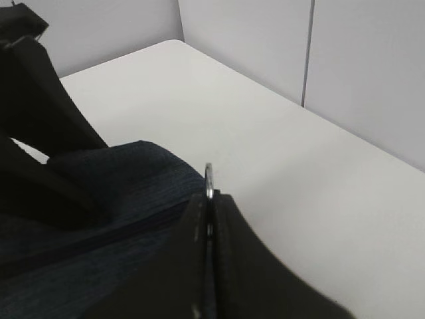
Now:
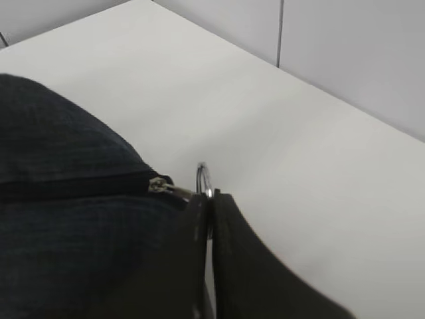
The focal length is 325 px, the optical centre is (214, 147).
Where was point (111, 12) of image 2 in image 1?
[148, 52]
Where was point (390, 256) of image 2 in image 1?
[418, 297]
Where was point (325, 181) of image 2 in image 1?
[353, 220]
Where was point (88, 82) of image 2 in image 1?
[127, 116]
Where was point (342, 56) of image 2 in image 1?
[368, 100]
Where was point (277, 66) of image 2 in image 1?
[303, 106]
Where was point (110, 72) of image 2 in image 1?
[147, 108]
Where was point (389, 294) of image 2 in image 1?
out of view
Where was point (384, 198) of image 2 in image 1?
[411, 239]
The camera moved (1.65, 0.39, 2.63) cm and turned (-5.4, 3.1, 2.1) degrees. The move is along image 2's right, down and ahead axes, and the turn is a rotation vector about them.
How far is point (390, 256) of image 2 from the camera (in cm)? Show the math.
In image 1: (418, 297)
Lens distortion: small
Without the rotation = (418, 297) rotated by (5.4, -3.1, -2.1) degrees = (392, 251)
Shift in y = 251 - 256 = -5 px, too small to triangulate
Depth by eye ≈ 27.0 cm
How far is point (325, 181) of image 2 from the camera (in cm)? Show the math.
In image 1: (353, 220)
Lens distortion: small
Without the rotation = (353, 220) rotated by (5.4, -3.1, -2.1) degrees = (333, 183)
Shift in x = 333 - 325 = 8 px, too small to triangulate
Depth by eye ≈ 33.4 cm
